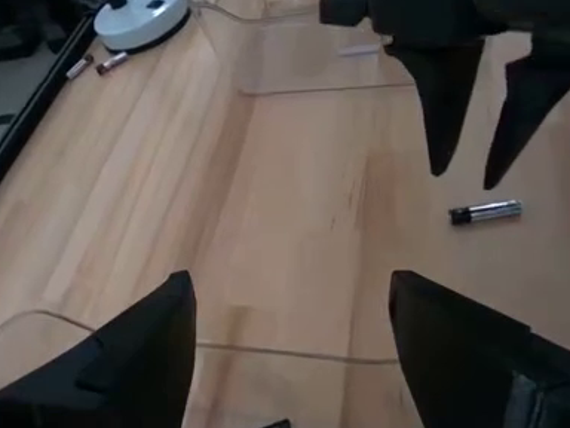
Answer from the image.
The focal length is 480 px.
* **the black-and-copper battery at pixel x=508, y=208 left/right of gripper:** right
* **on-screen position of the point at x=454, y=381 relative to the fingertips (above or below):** below
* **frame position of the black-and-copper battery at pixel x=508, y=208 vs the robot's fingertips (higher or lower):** higher
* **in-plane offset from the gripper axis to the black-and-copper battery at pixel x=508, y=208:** right: 160 mm, down: 47 mm
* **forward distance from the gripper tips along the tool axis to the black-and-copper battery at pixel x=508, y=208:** 193 mm
